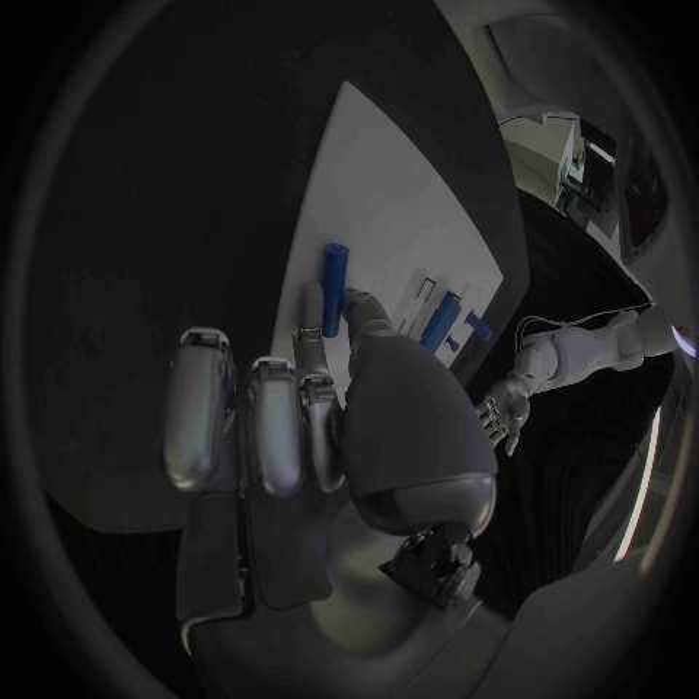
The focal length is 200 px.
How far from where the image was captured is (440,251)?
0.580ft

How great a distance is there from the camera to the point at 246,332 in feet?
0.41

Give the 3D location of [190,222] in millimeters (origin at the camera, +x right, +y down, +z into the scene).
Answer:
(-80, -51, 73)

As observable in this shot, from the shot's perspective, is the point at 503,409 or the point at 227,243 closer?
the point at 227,243

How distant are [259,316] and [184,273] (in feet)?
0.18

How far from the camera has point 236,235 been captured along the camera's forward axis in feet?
0.30

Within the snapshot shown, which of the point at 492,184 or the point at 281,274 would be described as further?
the point at 492,184

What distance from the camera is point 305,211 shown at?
10.0 cm

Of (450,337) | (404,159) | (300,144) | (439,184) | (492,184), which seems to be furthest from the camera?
(450,337)

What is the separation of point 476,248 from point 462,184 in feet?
0.30

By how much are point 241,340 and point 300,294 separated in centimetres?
5.0

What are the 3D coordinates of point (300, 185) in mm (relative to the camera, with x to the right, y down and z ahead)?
(-25, -71, 93)

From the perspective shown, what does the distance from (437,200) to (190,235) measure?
7.13 inches

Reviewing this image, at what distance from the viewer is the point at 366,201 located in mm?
114

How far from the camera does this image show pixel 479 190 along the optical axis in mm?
158

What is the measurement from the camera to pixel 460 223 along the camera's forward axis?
0.560ft

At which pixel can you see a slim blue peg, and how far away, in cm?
(337, 289), 12.5 cm

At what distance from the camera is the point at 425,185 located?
0.13 metres
